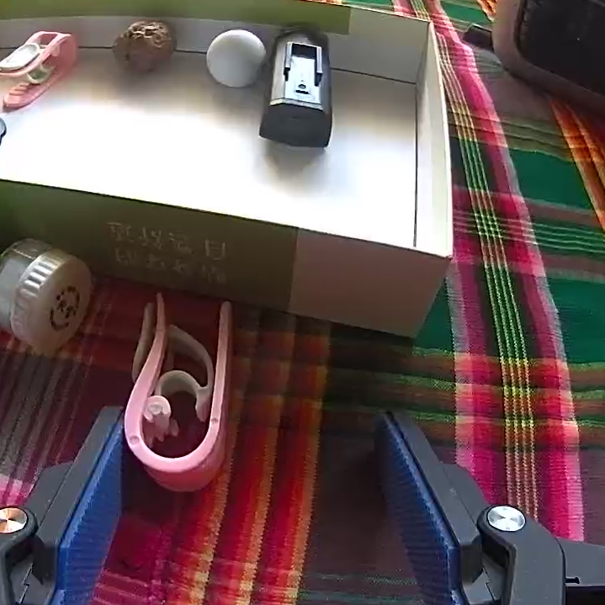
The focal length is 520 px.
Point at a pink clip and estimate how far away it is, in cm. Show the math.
Location: (150, 423)
Opposite edges: (132, 390), (226, 395)
Size in the image = sqrt((226 - 132)^2 + (395 - 390)^2) = 94 px
Actual size ≈ 2.2 cm
Depth = focal length * actual size / size in the image = 520 * 2.2 / 94 = 12.2 cm
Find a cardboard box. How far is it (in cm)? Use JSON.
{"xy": [154, 177], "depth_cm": 18.1}
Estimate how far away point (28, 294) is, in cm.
12.0
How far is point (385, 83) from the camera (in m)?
0.221
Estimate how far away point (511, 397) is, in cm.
12.9
